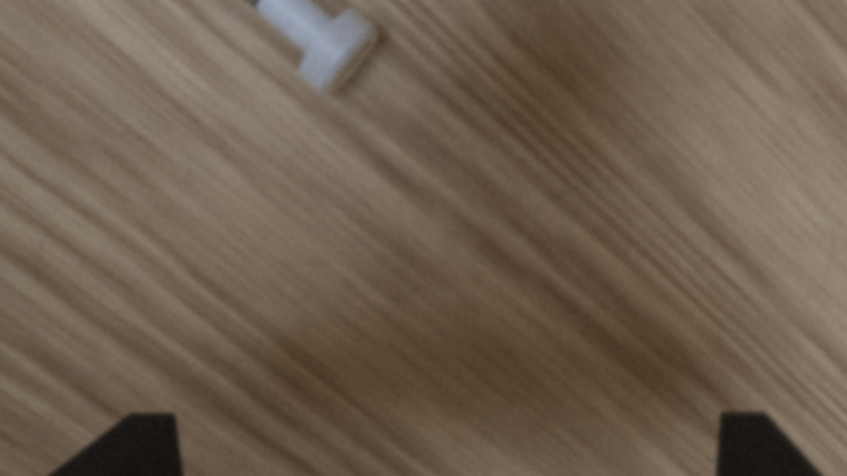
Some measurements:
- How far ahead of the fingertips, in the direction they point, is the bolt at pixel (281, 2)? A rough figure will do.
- Around 1in to go.
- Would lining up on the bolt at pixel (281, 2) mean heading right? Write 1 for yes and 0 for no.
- 0
